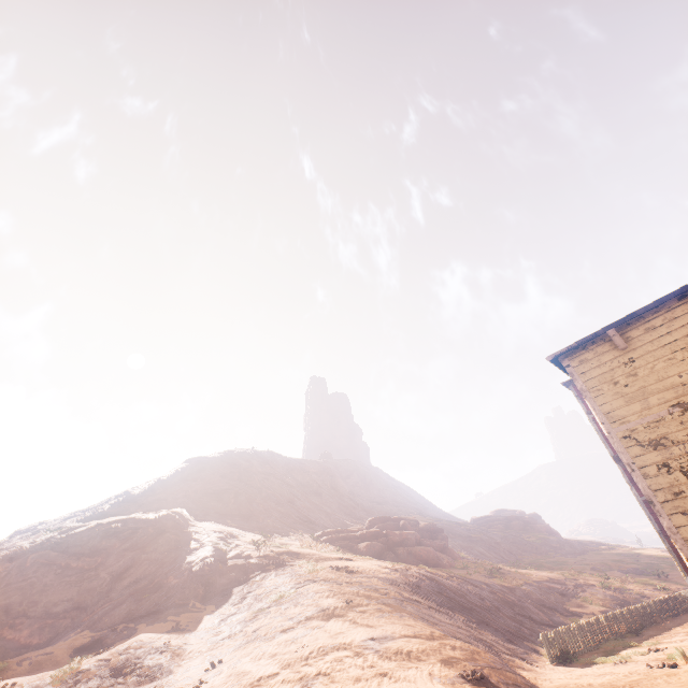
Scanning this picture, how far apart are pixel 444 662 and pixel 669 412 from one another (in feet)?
28.9

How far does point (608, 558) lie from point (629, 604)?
83.1 feet

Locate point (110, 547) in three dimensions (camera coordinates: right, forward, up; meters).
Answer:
(-15.57, 22.91, -13.56)

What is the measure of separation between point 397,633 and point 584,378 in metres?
10.3

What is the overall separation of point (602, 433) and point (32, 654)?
2804 cm

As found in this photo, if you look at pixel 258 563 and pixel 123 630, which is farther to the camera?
pixel 258 563

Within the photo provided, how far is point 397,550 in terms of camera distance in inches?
1102

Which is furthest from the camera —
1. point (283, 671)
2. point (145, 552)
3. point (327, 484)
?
point (327, 484)

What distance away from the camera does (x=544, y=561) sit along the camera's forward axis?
42938 millimetres

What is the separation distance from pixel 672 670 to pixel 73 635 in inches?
975

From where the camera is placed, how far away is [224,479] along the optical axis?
39781mm

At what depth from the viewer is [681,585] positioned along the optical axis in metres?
29.8

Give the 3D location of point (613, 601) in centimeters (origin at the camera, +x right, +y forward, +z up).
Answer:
(1990, 2542, -1903)

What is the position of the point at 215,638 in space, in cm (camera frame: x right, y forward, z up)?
(-530, 1420, -1213)

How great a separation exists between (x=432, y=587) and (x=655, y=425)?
16.2m

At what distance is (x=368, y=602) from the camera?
14.4 m

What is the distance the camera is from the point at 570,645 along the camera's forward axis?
1478cm

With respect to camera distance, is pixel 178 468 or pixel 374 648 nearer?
pixel 374 648

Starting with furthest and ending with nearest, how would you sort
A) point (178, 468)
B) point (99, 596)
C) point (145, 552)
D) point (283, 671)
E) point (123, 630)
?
point (178, 468), point (145, 552), point (99, 596), point (123, 630), point (283, 671)

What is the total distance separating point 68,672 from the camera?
12.7 meters

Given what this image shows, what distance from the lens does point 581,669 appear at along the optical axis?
12.5 metres

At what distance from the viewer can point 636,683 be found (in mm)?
10047
